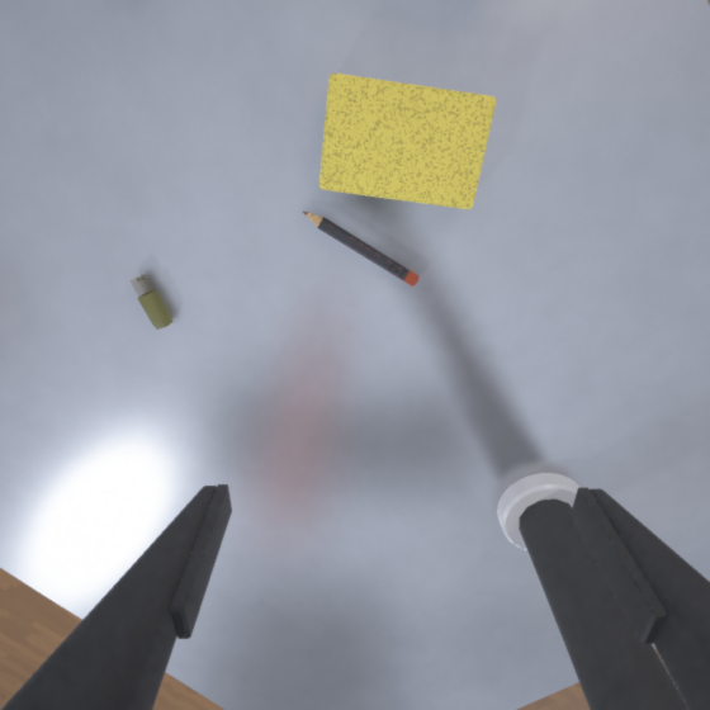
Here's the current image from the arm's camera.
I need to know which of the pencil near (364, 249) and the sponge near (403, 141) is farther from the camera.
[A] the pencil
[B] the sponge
A
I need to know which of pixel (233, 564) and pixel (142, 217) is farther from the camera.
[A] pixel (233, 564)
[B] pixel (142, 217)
A
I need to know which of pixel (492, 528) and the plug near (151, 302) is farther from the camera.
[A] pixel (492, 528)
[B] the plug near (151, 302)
A
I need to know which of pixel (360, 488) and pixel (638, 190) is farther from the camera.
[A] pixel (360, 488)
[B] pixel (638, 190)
A
